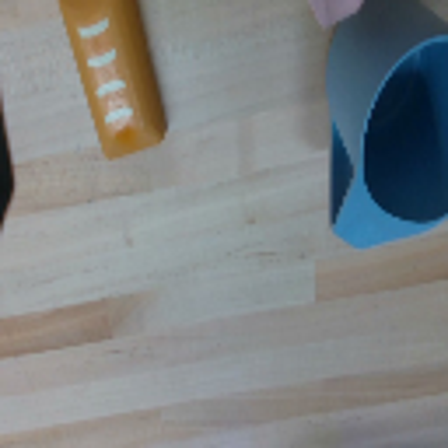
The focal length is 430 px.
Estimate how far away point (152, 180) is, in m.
0.35
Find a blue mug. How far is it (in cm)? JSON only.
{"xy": [393, 148], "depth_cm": 30.6}
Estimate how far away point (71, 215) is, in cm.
36.0
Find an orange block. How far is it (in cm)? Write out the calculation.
Pixel: (113, 71)
Edge pixels: (81, 81), (151, 61)
Apparent size = √((151 − 81)² + (81 − 61)²) = 73 px
True size ≈ 4.9 cm
Distance from the camera = focal length × true size ÷ apparent size = 430 × 4.9 ÷ 73 = 28.9 cm
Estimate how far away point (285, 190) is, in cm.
35.4
